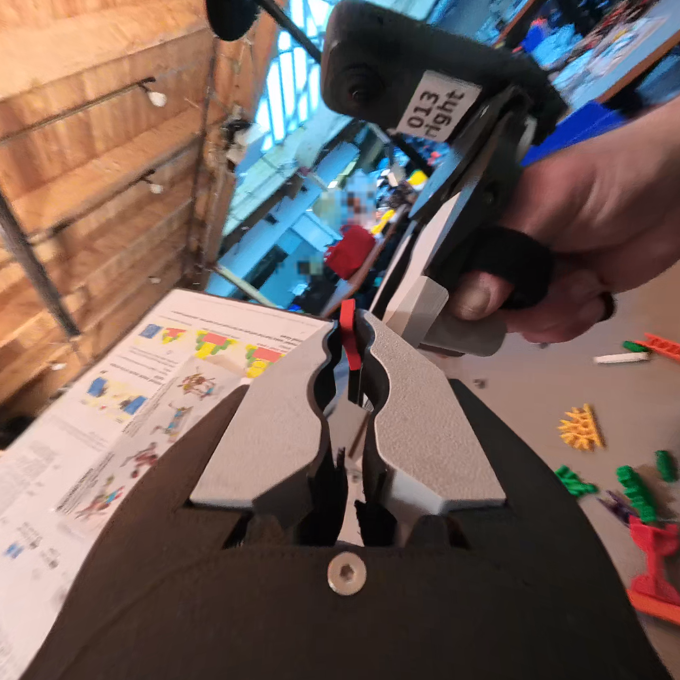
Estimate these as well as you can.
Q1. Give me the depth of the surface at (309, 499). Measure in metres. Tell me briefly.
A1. 0.070m, roughly.

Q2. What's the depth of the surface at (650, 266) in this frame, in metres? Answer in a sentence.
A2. The surface at (650, 266) sits about 0.148m away.

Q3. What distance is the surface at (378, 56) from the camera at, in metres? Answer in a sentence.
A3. It's 0.149m away.

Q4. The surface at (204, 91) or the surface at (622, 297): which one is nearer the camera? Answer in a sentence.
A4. The surface at (622, 297) is closer.

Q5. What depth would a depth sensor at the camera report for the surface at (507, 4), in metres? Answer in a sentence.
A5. It's 4.489m away.

